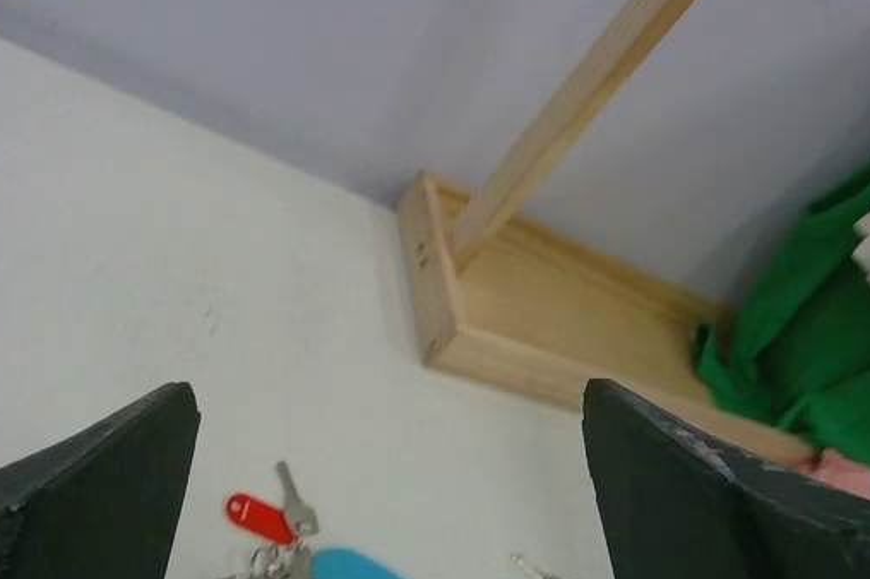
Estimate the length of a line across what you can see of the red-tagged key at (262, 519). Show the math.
True size ~ 4.4 cm
Edges: (226, 503), (293, 533)
Apparent size = sqrt((293 - 226)**2 + (533 - 503)**2) = 73 px
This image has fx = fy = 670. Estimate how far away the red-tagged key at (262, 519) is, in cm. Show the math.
Depth = focal length * true size / apparent size = 670 * 4.4 / 73 = 40.4 cm
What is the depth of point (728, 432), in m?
0.70
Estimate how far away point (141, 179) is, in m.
0.54
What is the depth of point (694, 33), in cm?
64.1
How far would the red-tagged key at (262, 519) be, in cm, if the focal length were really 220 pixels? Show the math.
Depth = focal length * true size / apparent size = 220 * 4.4 / 73 = 13.3 cm
